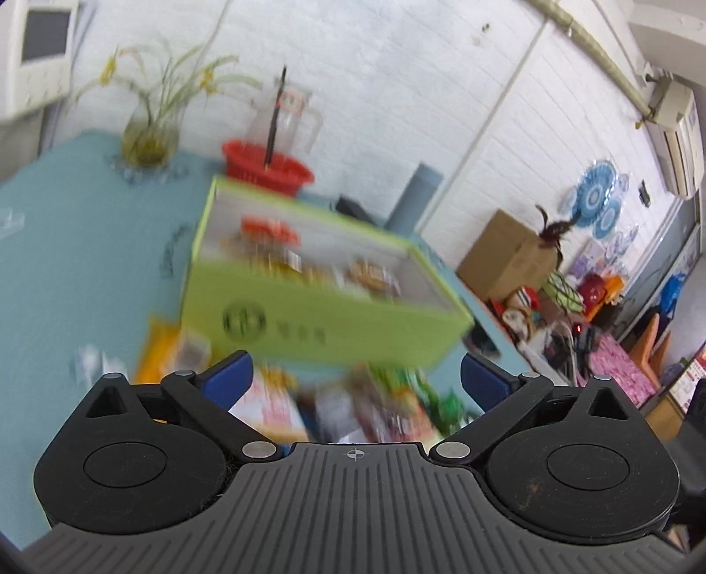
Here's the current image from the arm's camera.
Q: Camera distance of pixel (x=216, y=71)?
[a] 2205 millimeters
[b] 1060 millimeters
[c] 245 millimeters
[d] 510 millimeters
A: [d]
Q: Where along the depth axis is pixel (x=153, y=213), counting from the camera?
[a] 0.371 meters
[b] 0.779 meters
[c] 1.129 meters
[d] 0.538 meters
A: [a]
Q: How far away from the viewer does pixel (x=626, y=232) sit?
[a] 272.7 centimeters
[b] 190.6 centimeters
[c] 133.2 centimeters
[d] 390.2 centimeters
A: [c]
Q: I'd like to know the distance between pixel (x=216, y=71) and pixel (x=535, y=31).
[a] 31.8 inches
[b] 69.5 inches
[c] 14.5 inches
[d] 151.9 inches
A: [a]
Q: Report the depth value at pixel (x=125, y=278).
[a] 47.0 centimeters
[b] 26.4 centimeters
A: [b]
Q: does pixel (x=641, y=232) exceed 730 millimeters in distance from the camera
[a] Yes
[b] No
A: [a]
